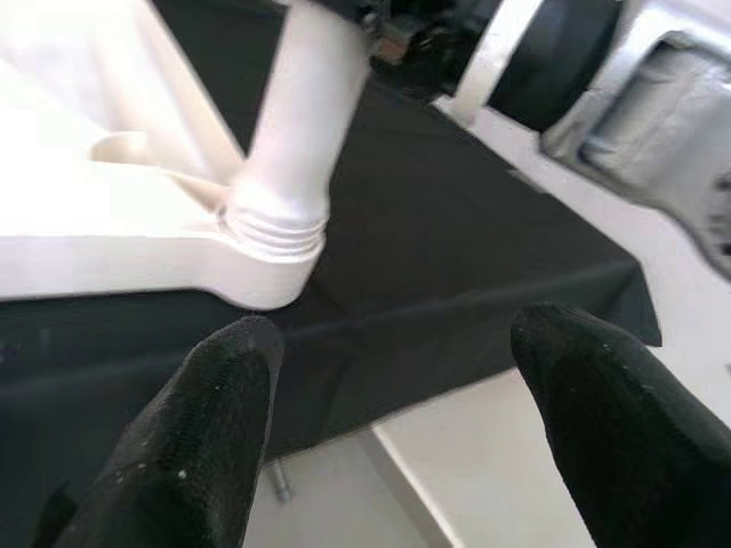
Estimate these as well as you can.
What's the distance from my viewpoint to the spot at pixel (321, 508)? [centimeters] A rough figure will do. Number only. 84
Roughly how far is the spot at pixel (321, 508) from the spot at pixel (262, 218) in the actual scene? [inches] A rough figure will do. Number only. 30
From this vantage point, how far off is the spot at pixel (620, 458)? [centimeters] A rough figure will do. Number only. 7
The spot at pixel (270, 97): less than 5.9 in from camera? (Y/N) N
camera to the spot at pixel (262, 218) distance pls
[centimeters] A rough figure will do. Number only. 23
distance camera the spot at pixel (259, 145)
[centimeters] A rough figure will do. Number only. 23
